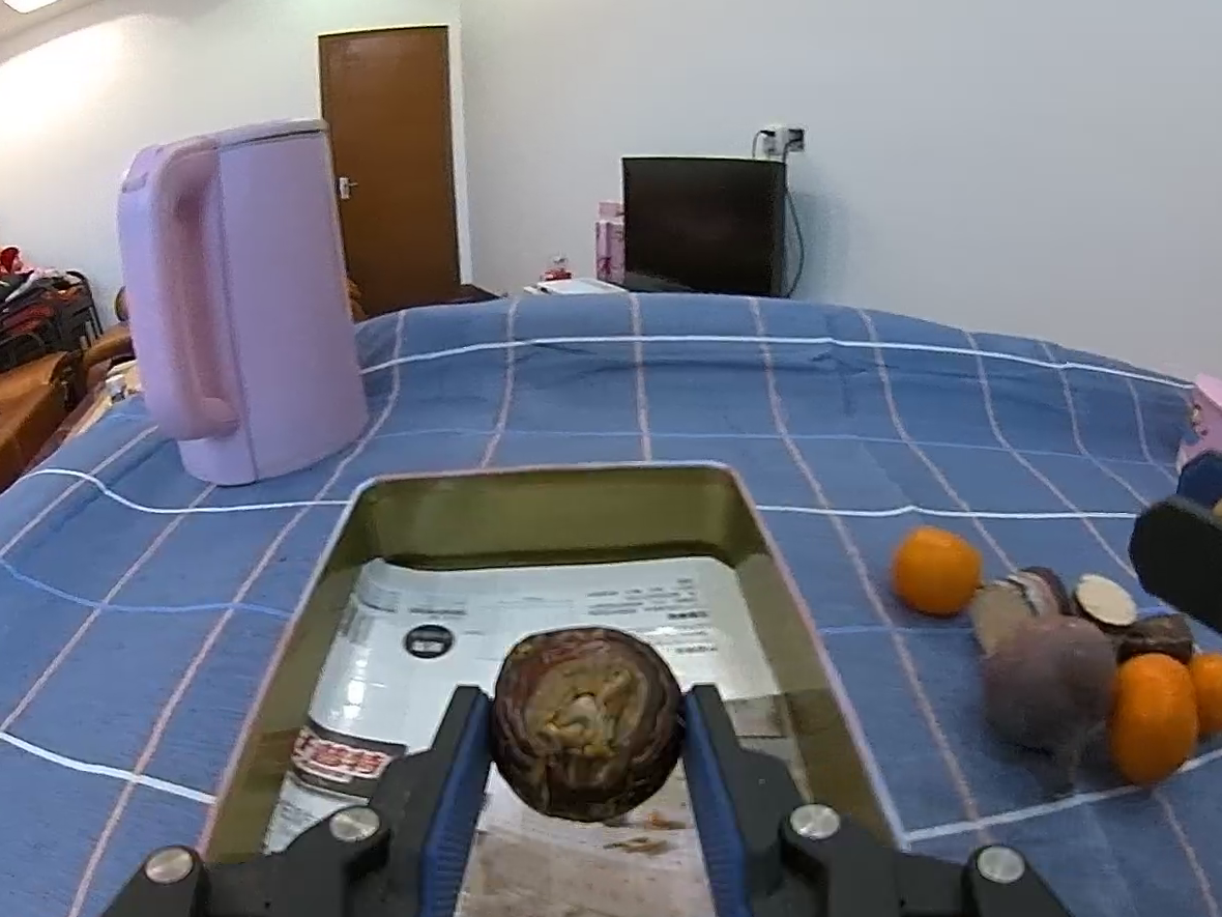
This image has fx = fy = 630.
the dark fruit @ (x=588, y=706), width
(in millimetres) approximately 33 mm
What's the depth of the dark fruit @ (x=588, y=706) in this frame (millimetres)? approximately 105 mm
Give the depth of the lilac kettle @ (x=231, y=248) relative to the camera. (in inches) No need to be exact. approximately 11 in
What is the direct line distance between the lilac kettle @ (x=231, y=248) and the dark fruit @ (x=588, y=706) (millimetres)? approximately 320 mm
